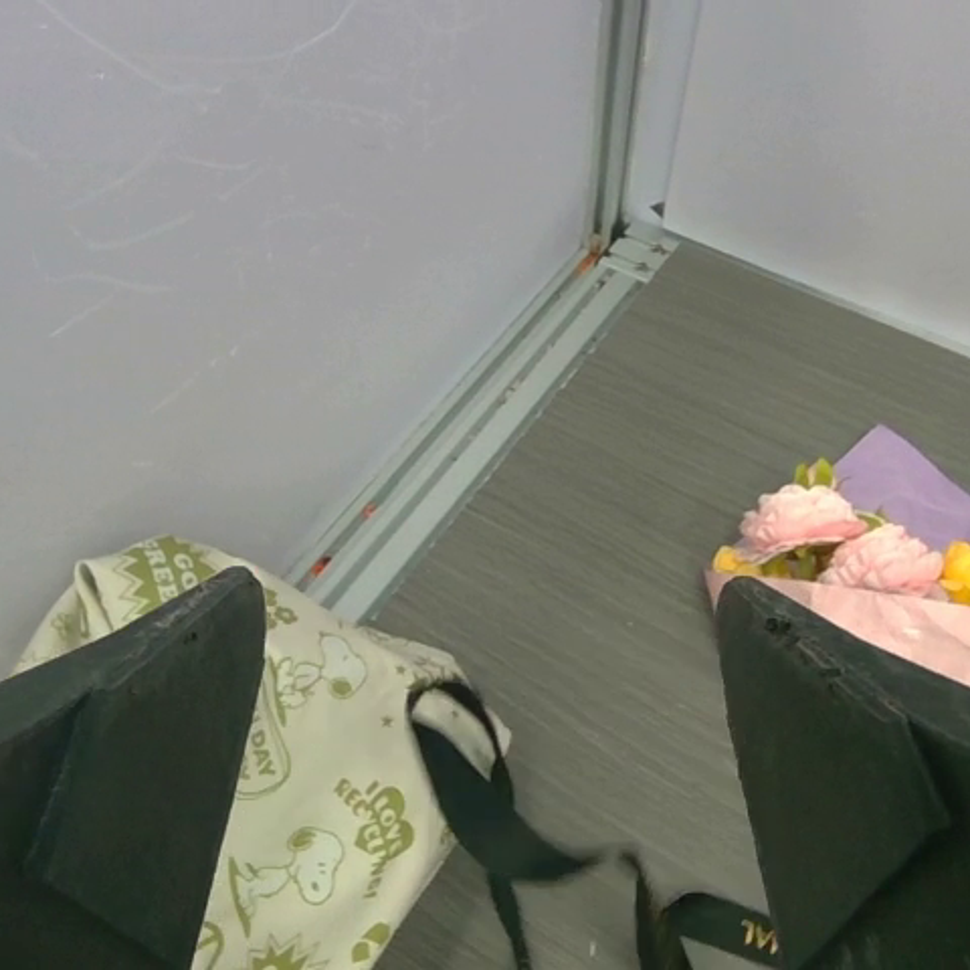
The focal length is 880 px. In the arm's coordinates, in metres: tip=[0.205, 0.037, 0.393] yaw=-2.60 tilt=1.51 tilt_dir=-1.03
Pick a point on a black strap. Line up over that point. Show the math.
Black strap: at (498, 837)
Going straight down, the gripper lands at: (494, 957)
Offset right in the picture ~ 0.002 m
Offset up in the picture ~ 0.056 m
Picture right, in the arm's axes = (cos(yaw), sin(yaw)) = (cos(-2.60), sin(-2.60)) = (-0.857, -0.516)
Picture up, in the arm's axes = (-sin(yaw), cos(yaw)) = (0.516, -0.857)
Move = offset right * picture right + offset up * picture up = 0.002 * (-0.857, -0.516) + 0.056 * (0.516, -0.857) = (0.027, -0.049) m
Target = tip + move = (0.205, 0.037) + (0.027, -0.049) = (0.232, -0.012) m
Distance to move = sqrt(0.027**2 + (-0.049)**2) = 0.056 m
Already lined up (within 0.02 m)? 0.056 >= 0.02, so no
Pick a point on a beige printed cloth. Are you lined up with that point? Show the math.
Beige printed cloth: at (338, 843)
Going straight down, the gripper lands at: (494, 957)
Offset right in the picture ~ -0.073 m
Offset up in the picture ~ 0.037 m
Picture right, in the arm's axes = (cos(yaw), sin(yaw)) = (cos(-2.60), sin(-2.60)) = (-0.857, -0.516)
Picture up, in the arm's axes = (-sin(yaw), cos(yaw)) = (0.516, -0.857)
Move = offset right * picture right + offset up * picture up = -0.073 * (-0.857, -0.516) + 0.037 * (0.516, -0.857) = (0.082, 0.006) m
Target = tip + move = (0.205, 0.037) + (0.082, 0.006) = (0.287, 0.043) m
Distance to move = sqrt(0.082**2 + 0.006**2) = 0.082 m
Lined up (within 0.02 m)? 0.082 >= 0.02, so no
